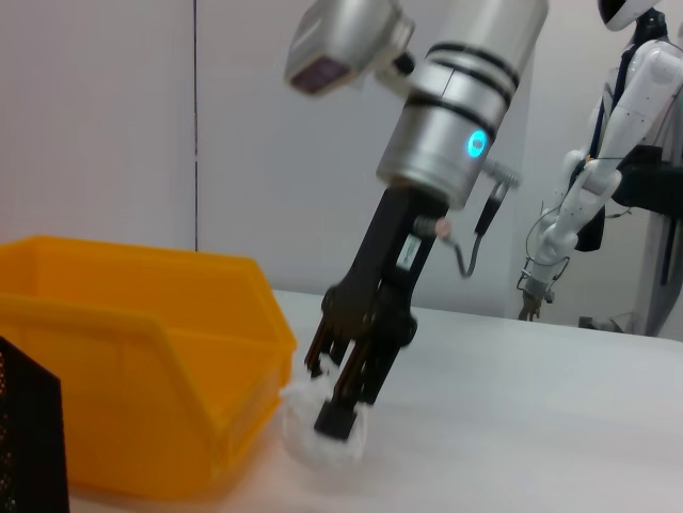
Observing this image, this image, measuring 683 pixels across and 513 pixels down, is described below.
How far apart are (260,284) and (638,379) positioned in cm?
36.7

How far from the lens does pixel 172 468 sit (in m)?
0.37

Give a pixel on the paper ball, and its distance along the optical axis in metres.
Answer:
(317, 440), 0.386 metres

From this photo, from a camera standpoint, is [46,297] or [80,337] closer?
[80,337]

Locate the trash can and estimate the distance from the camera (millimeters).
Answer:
(140, 364), 355 millimeters

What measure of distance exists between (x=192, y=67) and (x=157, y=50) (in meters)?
0.08

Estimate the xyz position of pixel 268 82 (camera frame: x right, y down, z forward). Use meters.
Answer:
(-0.080, -0.214, 0.790)

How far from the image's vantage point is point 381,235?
411 millimetres

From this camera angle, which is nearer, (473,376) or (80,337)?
(80,337)

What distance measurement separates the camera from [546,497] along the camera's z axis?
16.31 inches

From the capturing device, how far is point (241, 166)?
32.26 inches

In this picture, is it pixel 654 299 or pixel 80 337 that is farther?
pixel 654 299

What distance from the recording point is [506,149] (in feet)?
2.47

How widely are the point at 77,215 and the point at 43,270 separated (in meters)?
0.12

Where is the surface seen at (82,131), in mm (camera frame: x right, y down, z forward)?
(-234, -118, 609)

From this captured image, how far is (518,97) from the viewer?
0.74 metres

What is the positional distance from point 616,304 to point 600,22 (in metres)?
0.98

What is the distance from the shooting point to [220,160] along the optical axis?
32.41 inches

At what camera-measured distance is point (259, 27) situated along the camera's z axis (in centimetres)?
77.8
